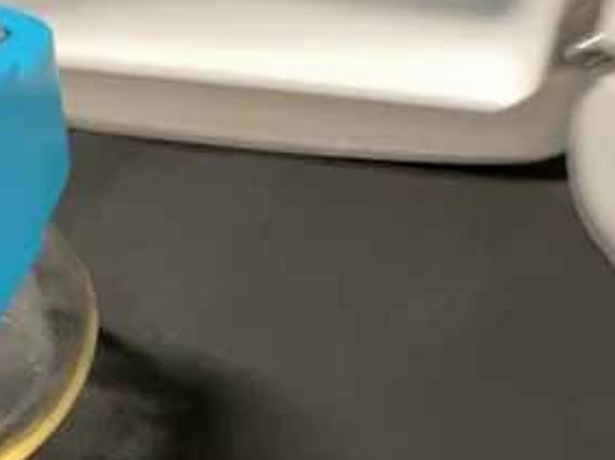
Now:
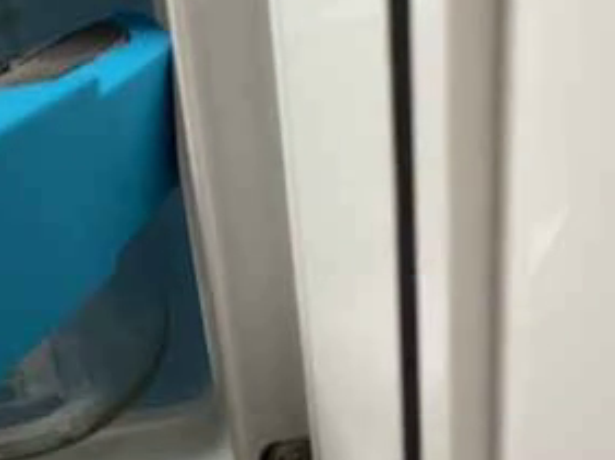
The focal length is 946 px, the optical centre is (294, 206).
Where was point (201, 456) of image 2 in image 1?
[492, 13]
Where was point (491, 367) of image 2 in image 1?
out of view
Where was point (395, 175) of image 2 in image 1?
out of view
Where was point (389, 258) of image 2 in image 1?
out of view
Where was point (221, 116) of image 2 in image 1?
out of view
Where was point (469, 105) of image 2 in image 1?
out of view
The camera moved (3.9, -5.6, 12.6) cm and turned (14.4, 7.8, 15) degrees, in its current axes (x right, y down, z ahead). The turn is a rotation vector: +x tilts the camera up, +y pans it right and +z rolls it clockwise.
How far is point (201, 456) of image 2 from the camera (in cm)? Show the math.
Same point in image 1: (492, 13)
Lens distortion: small
With the camera's turn undone = (492, 13) rotated by (-14.4, -7.8, -15) degrees = (334, 226)
Parallax in y = 226 - 456 = -230 px
Pixels from centre = 226 - 206 = 20 px
Depth = (focal length * move down - pixels from centre * move ahead) / parallax = (946 * (-5.6) - 20 * 12.6) / (-230) = (-5297.6 - 252) / (-230) = -5549.6 / (-230) = 24.1 cm
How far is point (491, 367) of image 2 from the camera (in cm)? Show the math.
Same point in image 1: out of view, so can't triangulate
Estimated depth ≈ 11.9 cm
